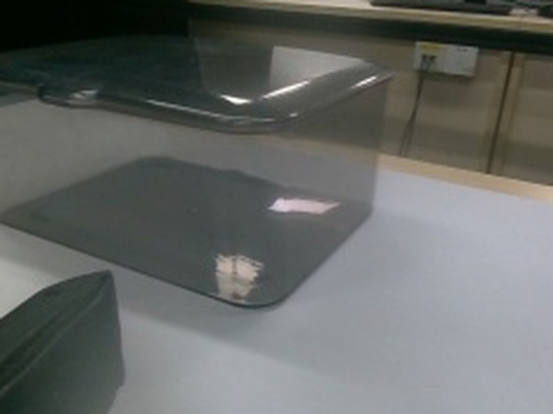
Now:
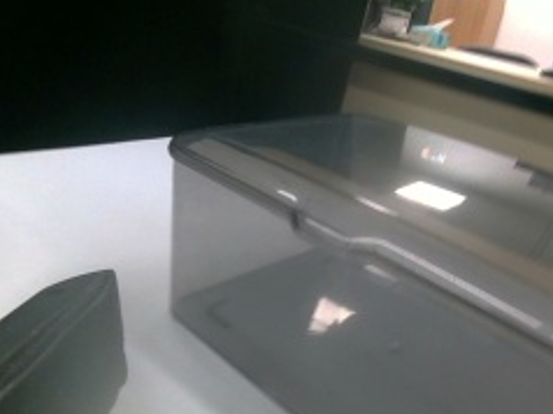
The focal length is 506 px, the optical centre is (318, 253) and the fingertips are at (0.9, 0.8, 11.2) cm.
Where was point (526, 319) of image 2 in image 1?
[209, 113]
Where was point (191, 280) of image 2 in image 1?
[13, 195]
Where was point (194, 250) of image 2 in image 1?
[3, 169]
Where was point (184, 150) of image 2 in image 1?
out of view
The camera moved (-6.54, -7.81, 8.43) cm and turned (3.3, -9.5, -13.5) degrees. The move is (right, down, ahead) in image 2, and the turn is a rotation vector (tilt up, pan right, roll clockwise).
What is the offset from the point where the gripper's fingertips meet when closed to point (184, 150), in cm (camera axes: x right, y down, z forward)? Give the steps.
Same point in image 1: out of view, so can't triangulate
Estimated depth: about 24.2 cm
Right of the camera = (x - centre x) * depth / focal length = (184 - 318) * 24.2 / 506 = -6.4 cm
Down from the camera = (y - centre y) * depth / focal length = (150 - 253) * 24.2 / 506 = -4.9 cm
Offset = (right, down, depth) - fingertips = (-6.4, -4.9, 24.2) - (0.9, 0.8, 11.2) = (-7.3, -5.7, 13.0) cm
If I closed now, would that point be between the fingertips? no
